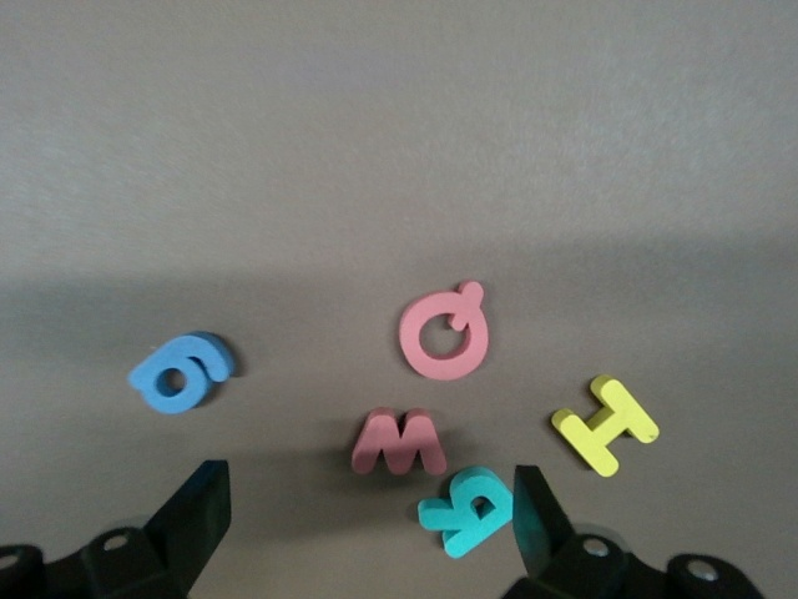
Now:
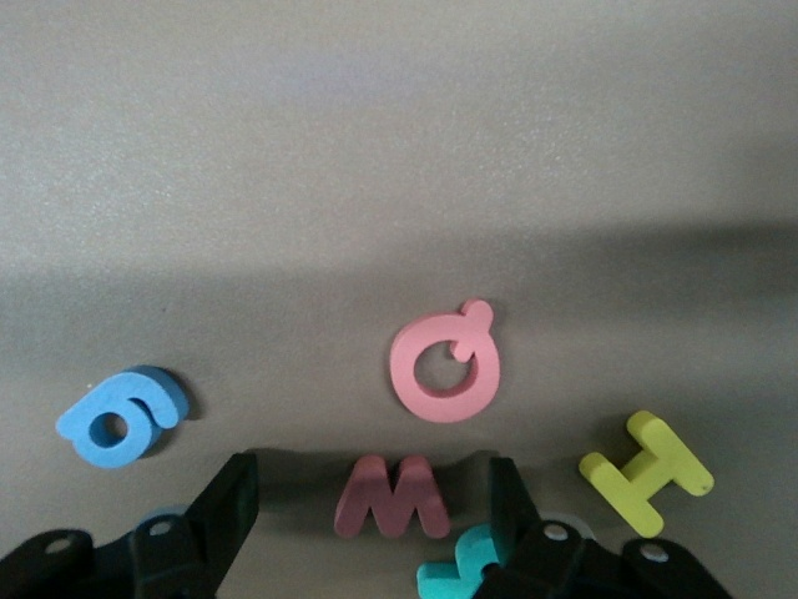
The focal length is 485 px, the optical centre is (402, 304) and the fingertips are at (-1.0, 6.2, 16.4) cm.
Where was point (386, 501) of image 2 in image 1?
[395, 445]
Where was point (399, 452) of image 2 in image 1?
[406, 405]
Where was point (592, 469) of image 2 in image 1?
[562, 421]
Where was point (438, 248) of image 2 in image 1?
[440, 239]
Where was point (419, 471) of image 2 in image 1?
[422, 421]
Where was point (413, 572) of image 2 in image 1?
[415, 502]
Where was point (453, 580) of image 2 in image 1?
[447, 511]
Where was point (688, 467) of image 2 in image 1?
[639, 419]
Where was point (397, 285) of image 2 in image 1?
[406, 268]
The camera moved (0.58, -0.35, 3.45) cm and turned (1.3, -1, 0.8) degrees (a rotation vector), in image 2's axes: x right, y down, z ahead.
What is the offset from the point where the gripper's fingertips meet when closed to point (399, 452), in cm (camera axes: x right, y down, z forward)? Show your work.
Match in image 1: (406, 405)
Lens distortion: small
Corrected for the turn = (406, 405) rotated by (-1.3, 1, -0.8) degrees = (416, 416)
Shift in y = 416 - 452 = -36 px
Pixels from centre = 416 - 304 = 112 px
Depth = (focal length · move down - pixels from centre · move ahead) / shift = (485 · (-0.35) - 112 · 3.45) / (-36) = (-169.75 - 386.4) / (-36) = -556.15 / (-36) = 15.4 cm
Right of the camera = (x - centre x) · depth / focal length = (399 - 402) · 15.4 / 485 = -0.1 cm
Down from the camera = (y - centre y) · depth / focal length = (452 - 304) · 15.4 / 485 = 4.7 cm
Offset = (right, down, depth) - fingertips = (-0.1, 4.7, 15.4) - (-1.0, 6.2, 16.4) = (0.9, -1.5, -1.0) cm
If I closed now, would that point be between the fingertips? maybe
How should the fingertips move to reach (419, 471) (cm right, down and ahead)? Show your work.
Match in image 1: (422, 421)
Lens distortion: small
Corrected for the turn = (422, 421) rotated by (-1.3, 1, -0.8) degrees = (432, 432)
Shift in y = 432 - 471 = -39 px
Pixels from centre = 432 - 304 = 128 px
Depth = (focal length · move down - pixels from centre · move ahead) / shift = (485 · (-0.35) - 128 · 3.45) / (-39) = (-169.75 - 441.6) / (-39) = -611.35 / (-39) = 15.7 cm
Right of the camera = (x - centre x) · depth / focal length = (419 - 402) · 15.7 / 485 = 0.6 cm
Down from the camera = (y - centre y) · depth / focal length = (471 - 304) · 15.7 / 485 = 5.4 cm
Offset = (right, down, depth) - fingertips = (0.6, 5.4, 15.7) - (-1.0, 6.2, 16.4) = (1.6, -0.8, -0.7) cm
If I closed now, would that point be between the fingertips? yes
